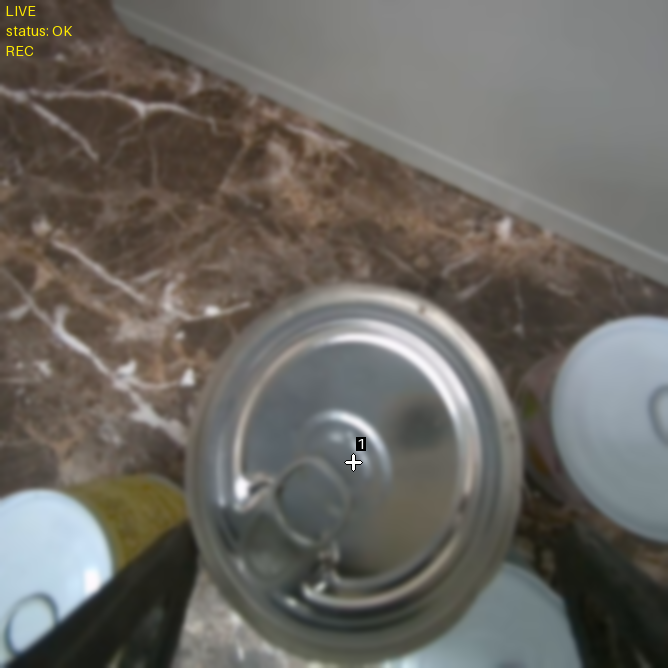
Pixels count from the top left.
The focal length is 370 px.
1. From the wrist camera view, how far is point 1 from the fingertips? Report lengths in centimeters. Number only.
1.9
